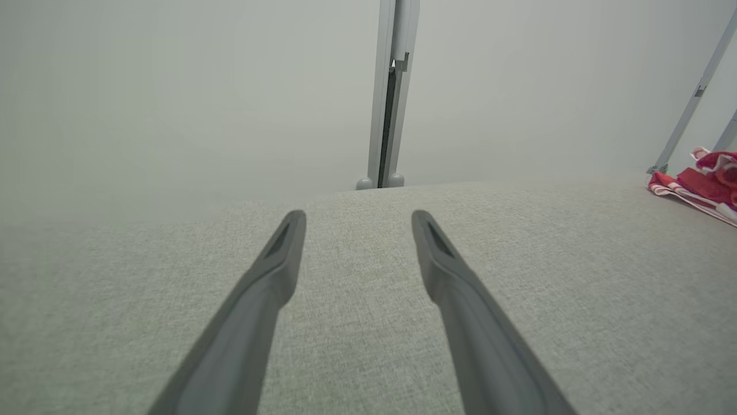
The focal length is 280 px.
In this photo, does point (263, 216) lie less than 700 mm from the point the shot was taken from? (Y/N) Y
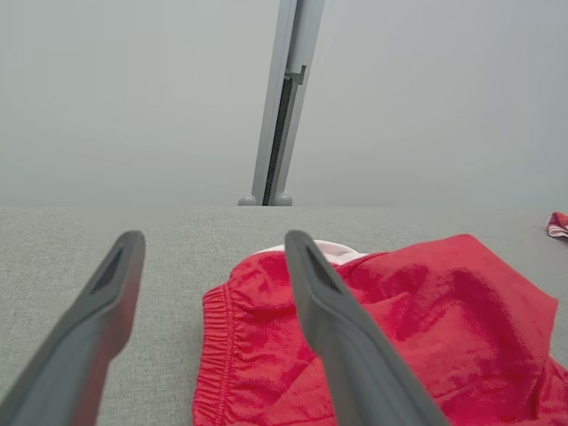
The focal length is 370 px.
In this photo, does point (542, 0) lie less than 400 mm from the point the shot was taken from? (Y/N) N
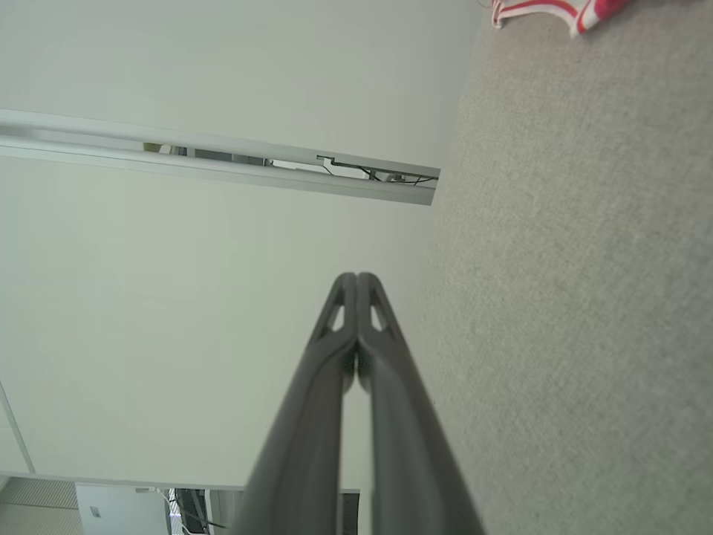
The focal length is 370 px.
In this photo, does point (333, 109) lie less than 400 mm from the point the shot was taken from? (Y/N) N
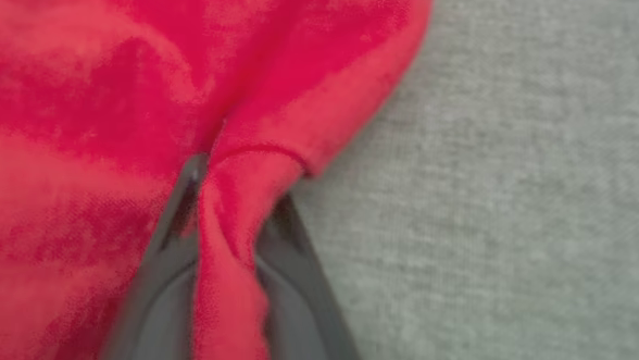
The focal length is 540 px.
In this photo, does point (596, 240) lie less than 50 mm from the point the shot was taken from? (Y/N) N
